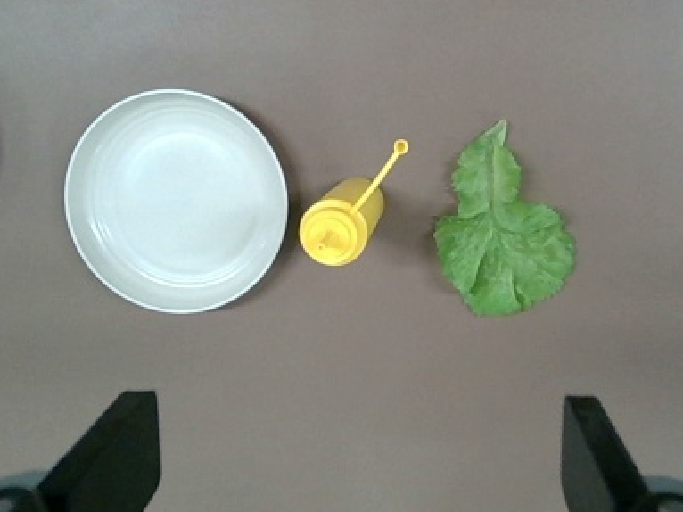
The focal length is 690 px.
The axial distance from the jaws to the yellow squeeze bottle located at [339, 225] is 30.2 cm.
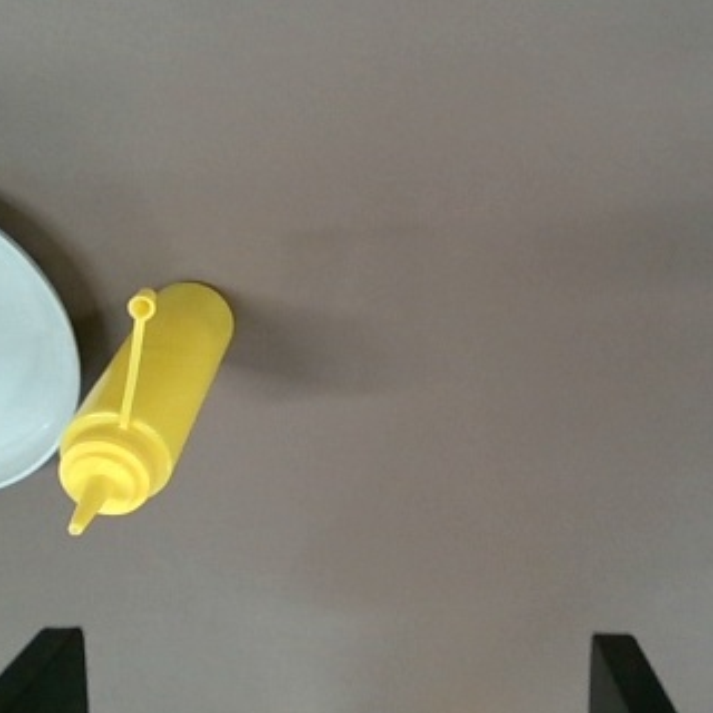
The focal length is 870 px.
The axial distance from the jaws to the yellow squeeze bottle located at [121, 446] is 18.0 cm.
